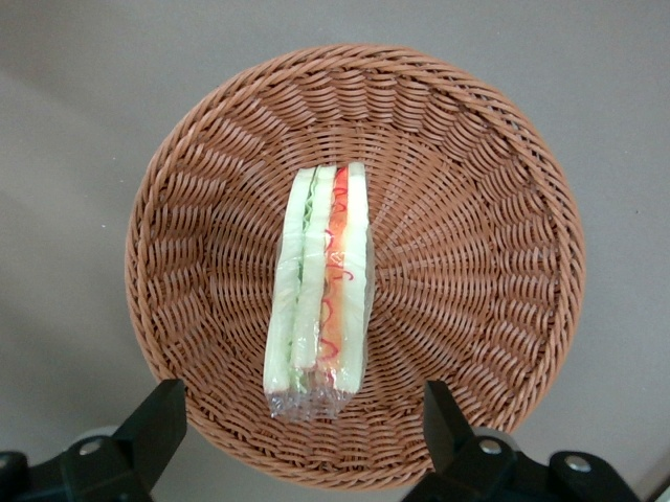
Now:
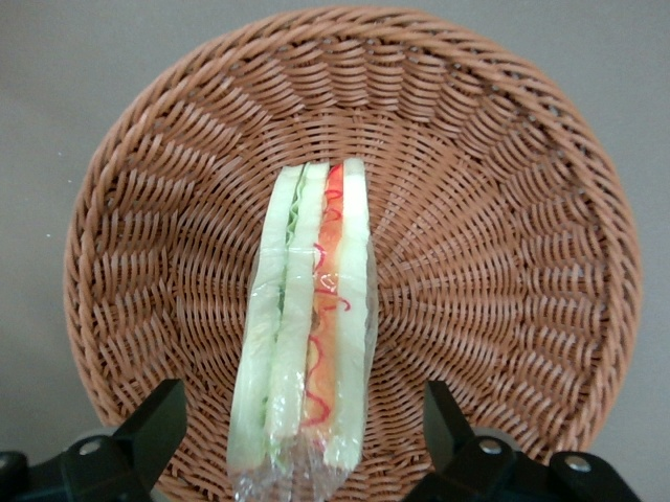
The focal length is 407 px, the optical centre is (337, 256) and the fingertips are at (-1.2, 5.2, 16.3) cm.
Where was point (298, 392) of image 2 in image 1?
[315, 334]
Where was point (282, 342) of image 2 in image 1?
[302, 301]
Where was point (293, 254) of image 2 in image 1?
[309, 238]
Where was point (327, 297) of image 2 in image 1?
[335, 270]
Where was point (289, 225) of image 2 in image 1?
[305, 215]
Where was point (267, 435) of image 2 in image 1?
[292, 366]
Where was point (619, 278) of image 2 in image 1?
[567, 258]
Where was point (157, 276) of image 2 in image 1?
[195, 259]
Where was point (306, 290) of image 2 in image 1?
[319, 264]
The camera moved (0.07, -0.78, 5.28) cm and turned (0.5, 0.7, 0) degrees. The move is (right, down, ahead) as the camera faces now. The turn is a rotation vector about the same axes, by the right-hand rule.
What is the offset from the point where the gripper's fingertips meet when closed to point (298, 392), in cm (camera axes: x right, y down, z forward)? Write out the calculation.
Match in image 1: (315, 334)
Lens distortion: small
Corrected for the turn = (315, 334) rotated by (-0.5, -0.7, 0) degrees = (310, 338)
Shift in y = 338 − 392 = -54 px
Pixels from centre = 338 − 256 = 82 px
Depth = (focal length × move down − pixels from centre × move ahead) ÷ shift = (407 × (-0.78) − 82 × 5.28) ÷ (-54) = (-317.46 − 432.96) ÷ (-54) = -750.42 ÷ (-54) = 13.9 cm
Right of the camera = (x − centre x) × depth ÷ focal length = (298 − 337) × 13.9 ÷ 407 = -1.3 cm
Down from the camera = (y − centre y) × depth ÷ focal length = (392 − 256) × 13.9 ÷ 407 = 4.6 cm
From the fingertips = (right, down, depth) − fingertips = (-1.3, 4.6, 13.9) − (-1.2, 5.2, 16.3) = (-0.1, -0.6, -2.4) cm
Would the fingertips close on that exact spot? yes
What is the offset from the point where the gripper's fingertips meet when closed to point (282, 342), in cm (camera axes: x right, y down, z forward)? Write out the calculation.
Match in image 1: (302, 301)
Lens distortion: small
Corrected for the turn = (302, 301) rotated by (-0.5, -0.7, 0) degrees = (297, 305)
Shift in y = 305 − 342 = -37 px
Pixels from centre = 305 − 256 = 49 px
Depth = (focal length × move down − pixels from centre × move ahead) ÷ shift = (407 × (-0.78) − 49 × 5.28) ÷ (-37) = (-317.46 − 258.72) ÷ (-37) = -576.18 ÷ (-37) = 15.6 cm
Right of the camera = (x − centre x) × depth ÷ focal length = (282 − 337) × 15.6 ÷ 407 = -2.1 cm
Down from the camera = (y − centre y) × depth ÷ focal length = (342 − 256) × 15.6 ÷ 407 = 3.3 cm
From the fingertips = (right, down, depth) − fingertips = (-2.1, 3.3, 15.6) − (-1.2, 5.2, 16.3) = (-0.9, -1.9, -0.7) cm
Would the fingertips close on that exact spot? no
